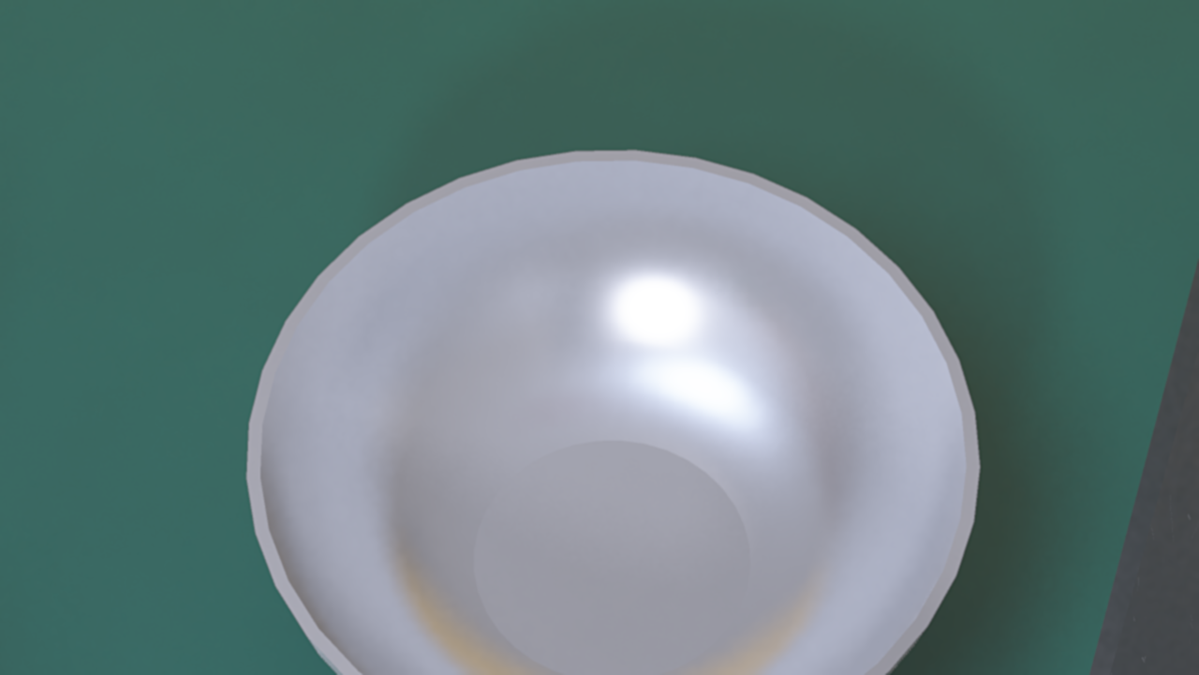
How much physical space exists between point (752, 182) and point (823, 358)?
46 millimetres

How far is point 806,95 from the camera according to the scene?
88.7 centimetres

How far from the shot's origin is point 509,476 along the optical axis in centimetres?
81.8

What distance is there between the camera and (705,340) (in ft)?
2.708

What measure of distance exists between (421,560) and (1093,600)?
0.160 meters

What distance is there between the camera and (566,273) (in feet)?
2.703

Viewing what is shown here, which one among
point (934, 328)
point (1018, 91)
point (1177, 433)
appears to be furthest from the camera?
point (1018, 91)

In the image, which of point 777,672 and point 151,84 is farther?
point 151,84

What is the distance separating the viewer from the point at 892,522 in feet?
2.591

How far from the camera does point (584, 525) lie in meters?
0.811

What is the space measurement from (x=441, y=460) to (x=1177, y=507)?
1.479 feet

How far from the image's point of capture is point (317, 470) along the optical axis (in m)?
0.790

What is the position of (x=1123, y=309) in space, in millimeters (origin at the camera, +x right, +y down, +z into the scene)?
(132, -7, 850)

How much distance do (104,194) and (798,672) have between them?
0.226m

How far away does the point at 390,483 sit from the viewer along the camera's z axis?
80.7cm

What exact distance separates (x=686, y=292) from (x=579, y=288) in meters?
0.026

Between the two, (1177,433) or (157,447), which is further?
(157,447)

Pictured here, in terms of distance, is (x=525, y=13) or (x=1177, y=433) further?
(x=525, y=13)

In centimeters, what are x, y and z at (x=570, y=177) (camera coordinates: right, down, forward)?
(-0.7, -3.8, 80.9)

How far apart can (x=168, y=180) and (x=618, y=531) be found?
15.7cm

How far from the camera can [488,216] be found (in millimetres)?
811

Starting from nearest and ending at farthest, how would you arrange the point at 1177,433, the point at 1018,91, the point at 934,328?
the point at 1177,433
the point at 934,328
the point at 1018,91

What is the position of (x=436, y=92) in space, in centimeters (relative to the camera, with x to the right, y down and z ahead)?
(-4.3, -6.4, 88.7)
